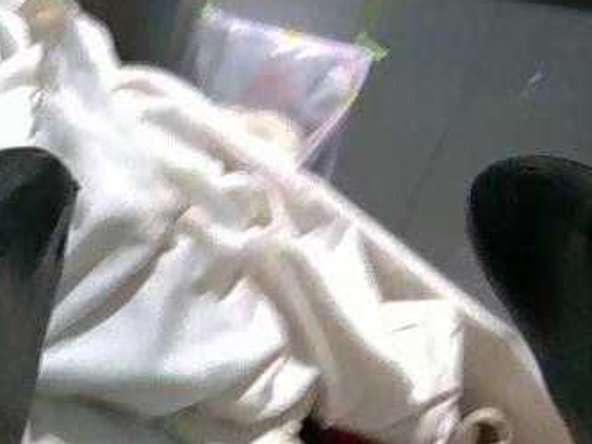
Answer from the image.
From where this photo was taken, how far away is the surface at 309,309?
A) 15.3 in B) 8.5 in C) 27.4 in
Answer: A
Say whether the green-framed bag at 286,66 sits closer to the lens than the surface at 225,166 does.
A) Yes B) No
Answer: B
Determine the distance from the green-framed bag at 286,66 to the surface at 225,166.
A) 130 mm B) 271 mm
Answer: B
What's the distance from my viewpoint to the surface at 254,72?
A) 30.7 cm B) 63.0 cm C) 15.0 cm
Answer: B
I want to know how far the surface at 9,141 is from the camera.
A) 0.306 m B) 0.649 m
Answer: A
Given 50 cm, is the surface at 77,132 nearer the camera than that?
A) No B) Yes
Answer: B
